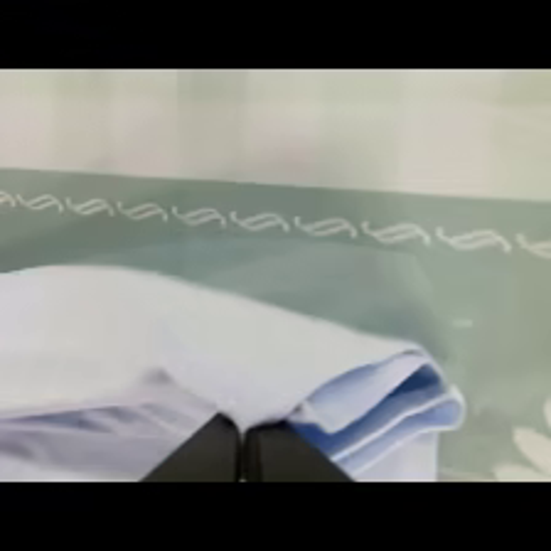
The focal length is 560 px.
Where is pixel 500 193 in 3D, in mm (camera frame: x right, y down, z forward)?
(120, -52, 259)

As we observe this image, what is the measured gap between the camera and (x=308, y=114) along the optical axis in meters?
0.28

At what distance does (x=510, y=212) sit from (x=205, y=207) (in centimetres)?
15.2

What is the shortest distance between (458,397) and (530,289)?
62mm

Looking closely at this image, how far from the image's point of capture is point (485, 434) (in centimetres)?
27.8

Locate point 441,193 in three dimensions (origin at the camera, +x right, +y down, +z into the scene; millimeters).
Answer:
(96, -54, 268)

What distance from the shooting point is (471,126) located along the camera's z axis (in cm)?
25.9

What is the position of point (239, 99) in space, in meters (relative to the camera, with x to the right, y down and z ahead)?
(0.000, -0.107, 0.292)

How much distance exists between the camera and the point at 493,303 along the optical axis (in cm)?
26.8

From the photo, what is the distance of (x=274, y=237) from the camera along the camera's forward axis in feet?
0.98

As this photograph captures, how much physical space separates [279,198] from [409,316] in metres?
0.09

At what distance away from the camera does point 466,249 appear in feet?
0.88

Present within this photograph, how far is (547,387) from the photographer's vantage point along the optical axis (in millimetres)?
265

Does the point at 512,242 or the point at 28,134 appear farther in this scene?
the point at 28,134

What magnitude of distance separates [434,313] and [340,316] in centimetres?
4.6

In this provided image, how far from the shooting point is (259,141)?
293 mm

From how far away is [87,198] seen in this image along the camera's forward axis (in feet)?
1.09

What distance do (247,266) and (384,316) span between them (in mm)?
77

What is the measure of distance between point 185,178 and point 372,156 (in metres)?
0.10

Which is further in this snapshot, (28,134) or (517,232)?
(28,134)
